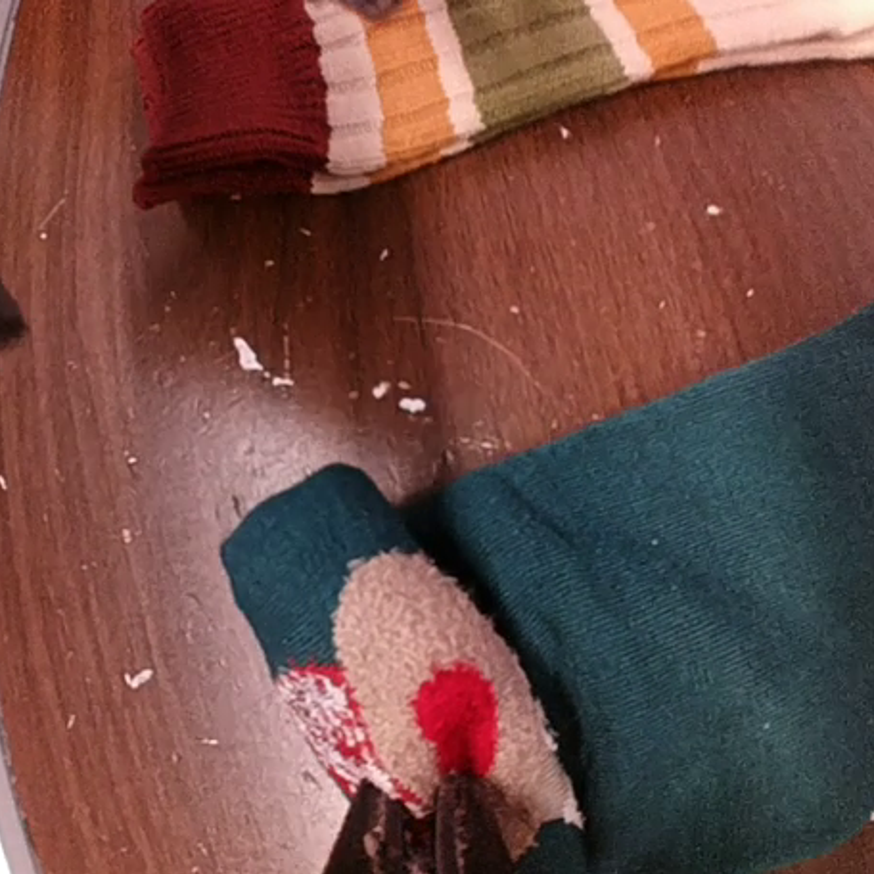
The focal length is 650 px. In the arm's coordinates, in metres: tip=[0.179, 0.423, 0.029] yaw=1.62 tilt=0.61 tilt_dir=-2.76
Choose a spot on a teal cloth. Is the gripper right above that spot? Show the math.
Teal cloth: at (710, 575)
Where the gripper would land: (421, 805)
Offset right in the image ~ 0.046 m
Offset up in the image ~ 0.034 m
Image right, in the arm's axes = (cos(yaw), sin(yaw)) = (cos(1.62), sin(1.62)) = (-0.049, 0.999)
Image up, in the arm's axes = (-sin(yaw), cos(yaw)) = (-0.999, -0.049)
Move = offset right * image right + offset up * image up = 0.046 * (-0.049, 0.999) + 0.034 * (-0.999, -0.049) = (-0.036, 0.044) m
New position = tip + move = (0.179, 0.423) + (-0.036, 0.044) = (0.143, 0.467) m
Length of the move = sqrt((-0.036)**2 + 0.044**2) = 0.057 m
Lined up (within 0.02 m)? 0.057 >= 0.02, so no
